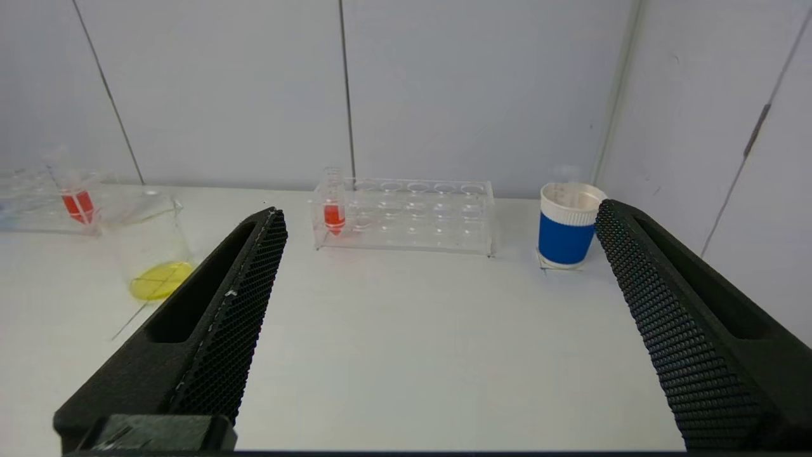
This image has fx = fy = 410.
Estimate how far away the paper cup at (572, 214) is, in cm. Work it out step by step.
Actual span ≈ 10.7 cm
Endpoints: (569, 269), (574, 182)
Span in pixels = sqrt((574 - 569)^2 + (269 - 182)^2) = 87 px
Distance = focal length * actual span / span in pixels = 410 * 10.7 / 87 = 50.4 cm
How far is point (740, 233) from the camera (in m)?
0.360
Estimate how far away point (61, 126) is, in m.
0.704
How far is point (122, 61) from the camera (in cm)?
63.6
